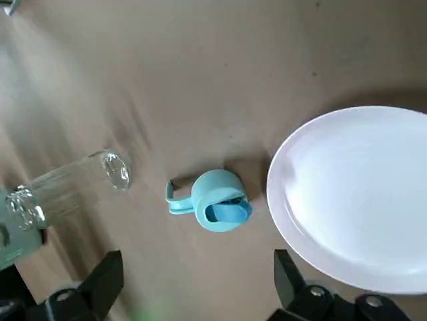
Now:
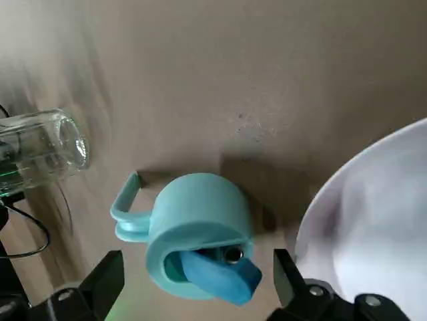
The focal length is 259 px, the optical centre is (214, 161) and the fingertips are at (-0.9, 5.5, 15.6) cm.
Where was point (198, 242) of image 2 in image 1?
[220, 199]
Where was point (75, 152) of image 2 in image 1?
[119, 178]
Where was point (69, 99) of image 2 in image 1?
[112, 142]
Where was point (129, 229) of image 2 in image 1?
[178, 207]
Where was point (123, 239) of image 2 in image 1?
[176, 213]
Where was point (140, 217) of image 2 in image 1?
[184, 199]
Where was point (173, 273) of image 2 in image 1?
[211, 218]
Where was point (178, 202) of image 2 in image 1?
[205, 184]
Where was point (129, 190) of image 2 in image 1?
[170, 191]
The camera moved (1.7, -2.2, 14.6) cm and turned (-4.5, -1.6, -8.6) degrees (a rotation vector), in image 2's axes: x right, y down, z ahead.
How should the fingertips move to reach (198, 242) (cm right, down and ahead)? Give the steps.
Same point in image 1: (220, 199)
Lens distortion: small
Without the rotation = (220, 199) rotated by (4.5, 1.6, 8.6) degrees = (223, 180)
Parallax in y = 180 − 242 = -62 px
Pixels from centre = 180 − 161 = 19 px
Depth = (focal length × move down − pixels from centre × move ahead) / parallax = (259 × (-2.2) − 19 × 14.6) / (-62) = (-569.8 − 277.4) / (-62) = -847.2 / (-62) = 13.7 cm
Right of the camera = (x − centre x) × depth / focal length = (198 − 214) × 13.7 / 259 = -0.8 cm
Down from the camera = (y − centre y) × depth / focal length = (242 − 161) × 13.7 / 259 = 4.3 cm
From the fingertips = (right, down, depth) − fingertips = (-0.8, 4.3, 13.7) − (-0.9, 5.5, 15.6) = (0.1, -1.2, -1.9) cm
Is that point where the fingertips would close? maybe
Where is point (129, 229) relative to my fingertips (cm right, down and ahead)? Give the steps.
Same point in image 1: (178, 207)
Lens distortion: small
Without the rotation = (178, 207) rotated by (4.5, 1.6, 8.6) degrees = (181, 181)
Parallax in x = 181 − 129 = 52 px
Pixels from centre = 181 − 214 = -33 px
Depth = (focal length × move right − pixels from centre × move ahead) / parallax = (259 × 1.7 − (-33) × 14.6) / 52 = (440.3 − (-481.8)) / 52 = 922.1 / 52 = 17.7 cm
Right of the camera = (x − centre x) × depth / focal length = (129 − 214) × 17.7 / 259 = -5.8 cm
Down from the camera = (y − centre y) × depth / focal length = (229 − 161) × 17.7 / 259 = 4.6 cm
From the fingertips = (right, down, depth) − fingertips = (-5.8, 4.6, 17.7) − (-0.9, 5.5, 15.6) = (-4.9, -0.9, 2.1) cm
Is that point where the fingertips would close? no
